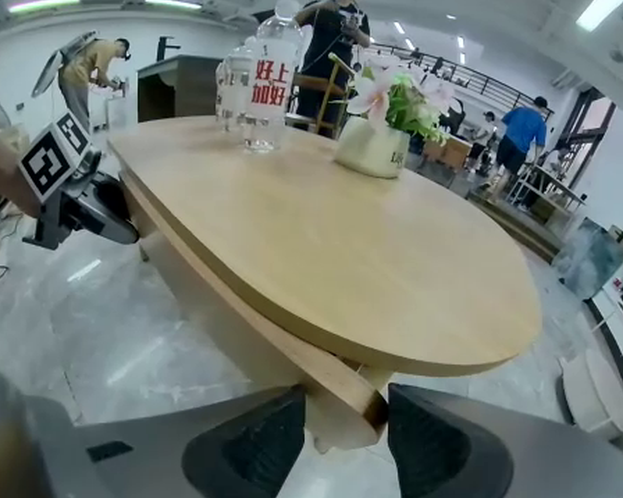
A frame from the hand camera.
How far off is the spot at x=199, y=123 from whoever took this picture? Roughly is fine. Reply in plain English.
The depth of the spot at x=199, y=123 is 55 centimetres.
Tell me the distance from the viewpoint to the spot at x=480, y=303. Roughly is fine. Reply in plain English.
The spot at x=480, y=303 lies at roughly 12 centimetres from the camera.
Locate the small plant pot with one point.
x=374, y=142
